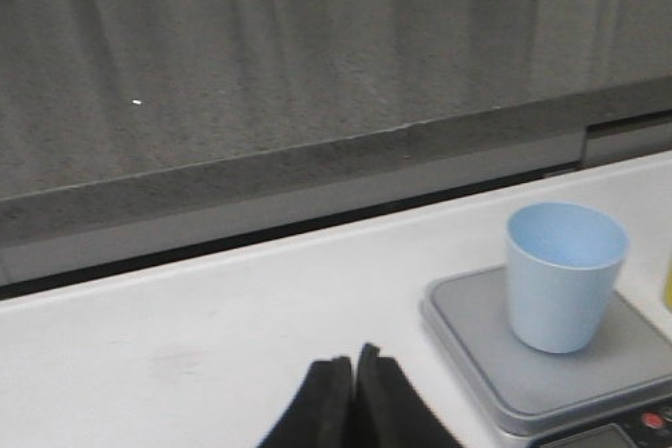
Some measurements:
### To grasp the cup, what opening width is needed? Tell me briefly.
Around 2.6 in, I'd say.

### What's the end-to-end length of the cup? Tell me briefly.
Roughly 3.9 in.

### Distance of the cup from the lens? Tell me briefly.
17.6 in from the camera.

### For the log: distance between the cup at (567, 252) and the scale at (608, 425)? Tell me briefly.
Around 4.5 in.

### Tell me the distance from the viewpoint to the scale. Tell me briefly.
16.5 in.

